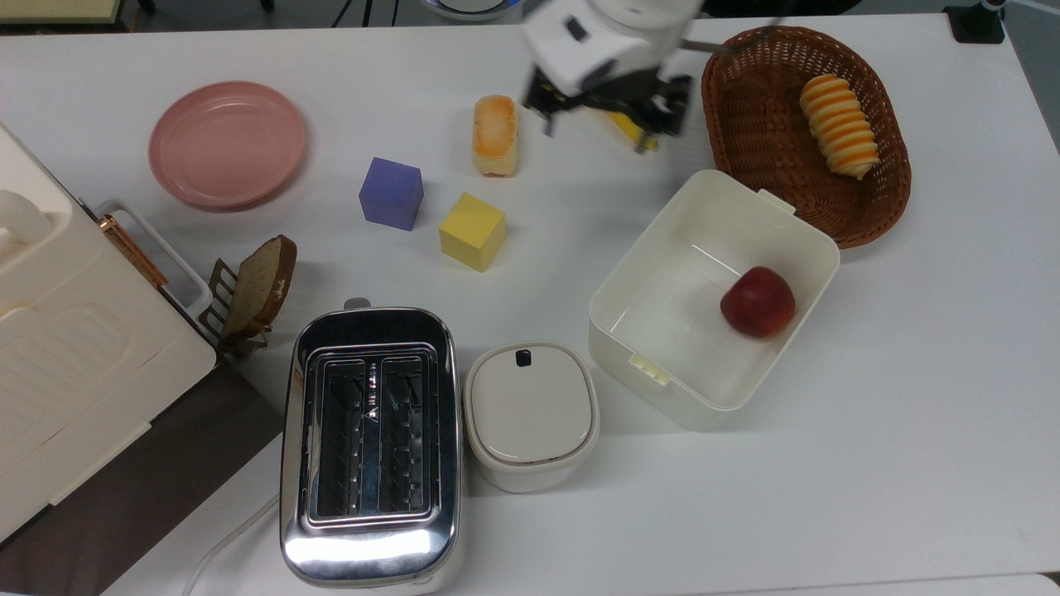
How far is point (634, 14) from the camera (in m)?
0.510
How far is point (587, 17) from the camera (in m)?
0.532
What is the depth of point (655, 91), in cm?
64.1
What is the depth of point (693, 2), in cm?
51.9
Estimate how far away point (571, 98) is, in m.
0.663
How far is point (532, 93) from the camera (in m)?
0.669
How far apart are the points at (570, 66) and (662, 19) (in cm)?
7.0
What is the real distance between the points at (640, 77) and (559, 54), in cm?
8.8
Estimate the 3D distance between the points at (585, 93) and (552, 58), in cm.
12.2
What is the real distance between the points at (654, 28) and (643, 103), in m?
0.135
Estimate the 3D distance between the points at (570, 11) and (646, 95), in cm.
13.4
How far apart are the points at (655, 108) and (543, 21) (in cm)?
18.7
